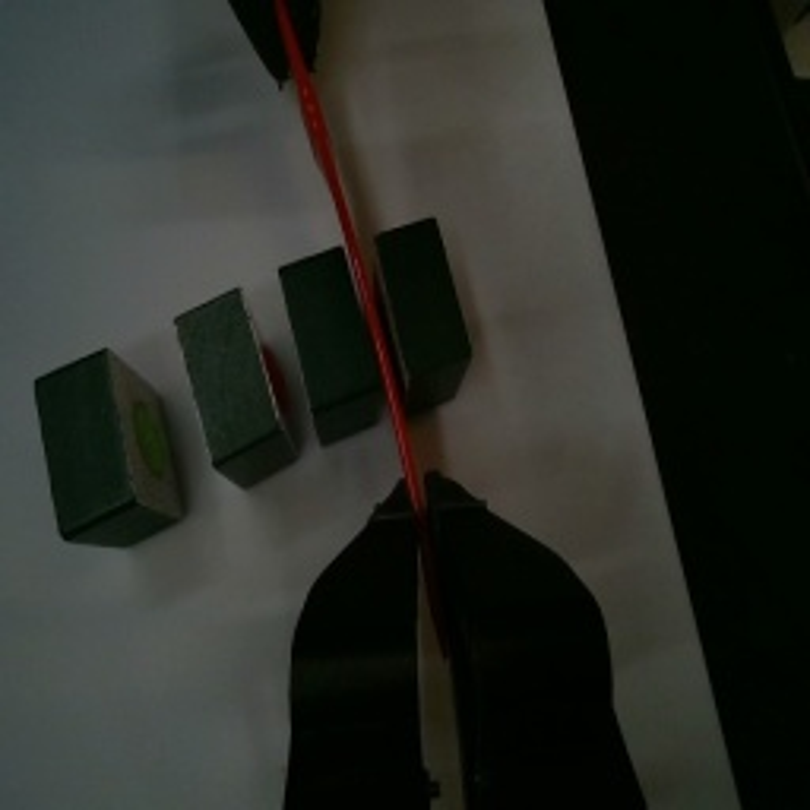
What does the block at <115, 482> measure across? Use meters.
0.032 m.
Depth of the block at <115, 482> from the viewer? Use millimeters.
127 mm.
